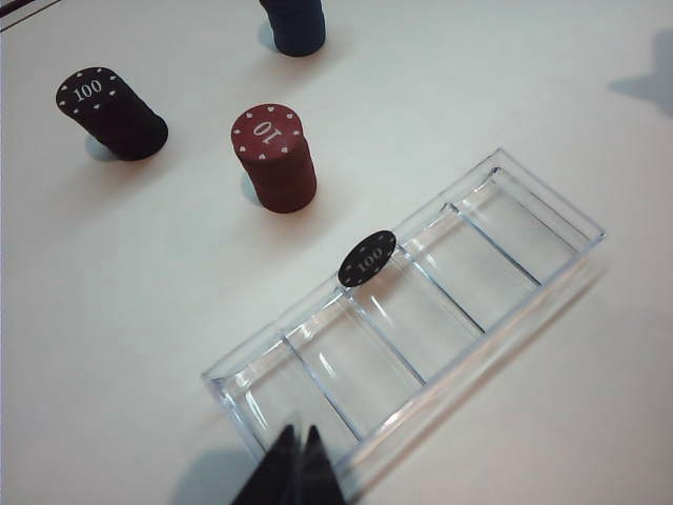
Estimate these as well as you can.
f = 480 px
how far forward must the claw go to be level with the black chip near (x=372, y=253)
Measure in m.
0.155 m from the fingertips.
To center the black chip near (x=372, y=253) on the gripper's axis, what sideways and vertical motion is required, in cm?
Move 2.2 cm right and 4.2 cm down.
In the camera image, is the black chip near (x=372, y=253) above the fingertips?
Yes.
